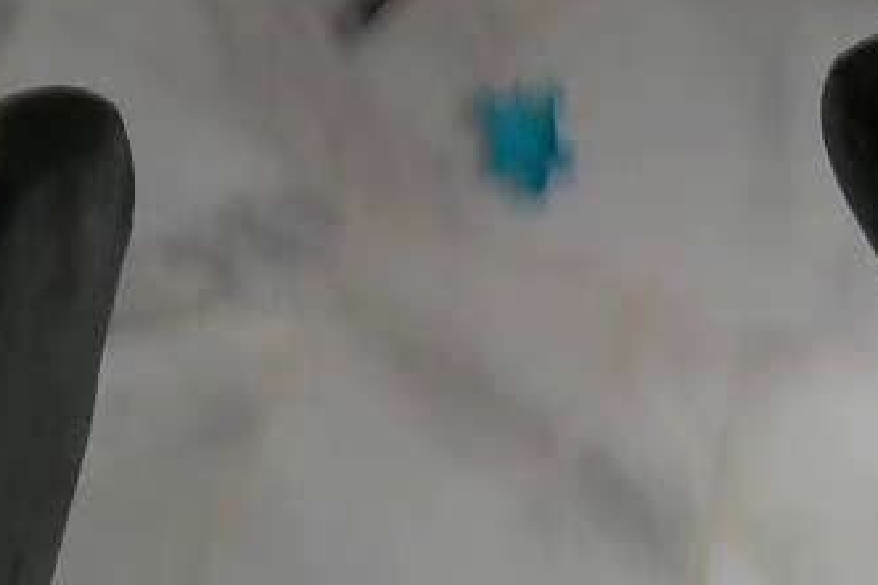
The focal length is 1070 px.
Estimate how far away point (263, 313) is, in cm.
77.3
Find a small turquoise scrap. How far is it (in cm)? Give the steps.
Position in the image: (527, 154)
Edge pixels: (515, 85), (533, 198)
Size in the image = √((533 - 515)² + (198 - 85)²) = 114 px
Physical size ≈ 9.1 cm
Distance from the camera = focal length × physical size / size in the image = 1070 × 9.1 / 114 = 85.4 cm
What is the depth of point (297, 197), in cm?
81.2
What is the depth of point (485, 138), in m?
0.823
